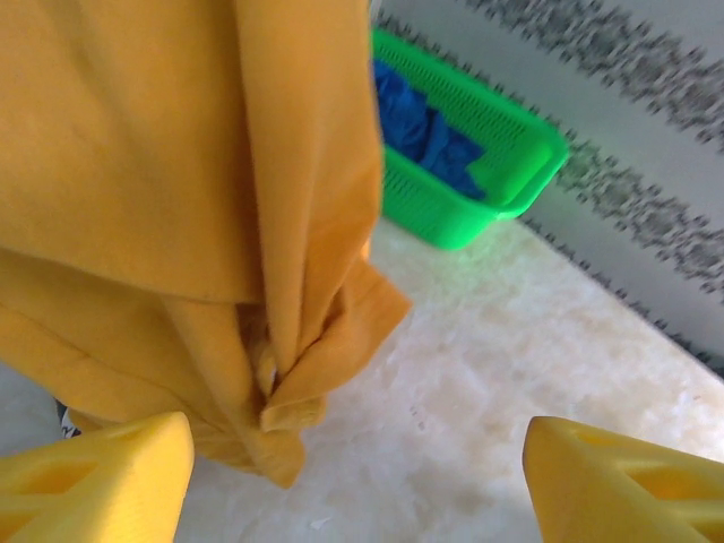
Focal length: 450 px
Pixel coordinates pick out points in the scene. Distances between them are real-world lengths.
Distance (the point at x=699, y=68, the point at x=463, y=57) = 0.287 meters
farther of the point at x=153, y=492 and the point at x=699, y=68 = the point at x=699, y=68
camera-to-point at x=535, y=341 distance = 0.462 meters
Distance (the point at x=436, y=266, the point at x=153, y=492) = 0.442 meters
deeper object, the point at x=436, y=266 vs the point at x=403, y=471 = the point at x=436, y=266
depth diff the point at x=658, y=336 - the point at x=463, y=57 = -0.123 meters
